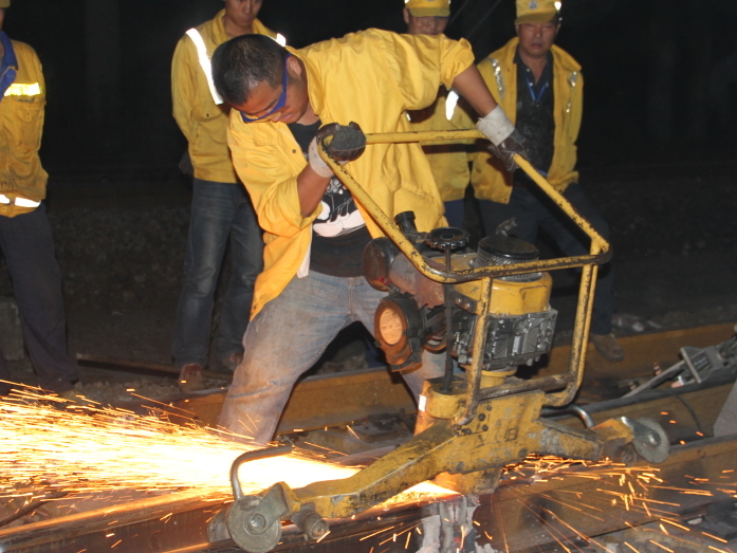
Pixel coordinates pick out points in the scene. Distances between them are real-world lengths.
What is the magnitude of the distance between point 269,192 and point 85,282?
610cm

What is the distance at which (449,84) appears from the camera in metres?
3.81

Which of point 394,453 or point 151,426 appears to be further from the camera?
point 151,426

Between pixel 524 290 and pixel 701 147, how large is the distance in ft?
79.2

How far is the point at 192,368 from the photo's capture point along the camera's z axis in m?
5.53

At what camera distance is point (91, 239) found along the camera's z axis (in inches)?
394

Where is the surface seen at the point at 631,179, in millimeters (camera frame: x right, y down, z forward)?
(4216, -1556, 15997)

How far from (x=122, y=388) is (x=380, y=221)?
10.3 feet

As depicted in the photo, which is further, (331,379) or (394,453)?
(331,379)

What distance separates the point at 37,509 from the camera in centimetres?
388

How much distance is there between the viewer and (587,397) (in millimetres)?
5892

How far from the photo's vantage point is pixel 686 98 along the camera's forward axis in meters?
31.5

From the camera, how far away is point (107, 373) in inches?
245

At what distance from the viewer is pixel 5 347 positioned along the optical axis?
6.58m

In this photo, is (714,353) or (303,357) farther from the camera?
(714,353)

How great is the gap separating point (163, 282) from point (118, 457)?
5272 millimetres

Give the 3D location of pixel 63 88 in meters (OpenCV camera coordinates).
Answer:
(-6.79, -4.19, 22.43)

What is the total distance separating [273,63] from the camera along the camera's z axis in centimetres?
321

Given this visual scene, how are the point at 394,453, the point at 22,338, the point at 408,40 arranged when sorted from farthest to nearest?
1. the point at 22,338
2. the point at 408,40
3. the point at 394,453

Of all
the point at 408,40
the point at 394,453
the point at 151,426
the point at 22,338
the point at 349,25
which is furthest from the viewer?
the point at 349,25

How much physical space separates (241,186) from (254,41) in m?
2.33

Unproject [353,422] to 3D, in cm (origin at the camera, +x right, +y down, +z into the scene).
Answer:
(-8, 75, 512)

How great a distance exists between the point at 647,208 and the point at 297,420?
10.4 meters
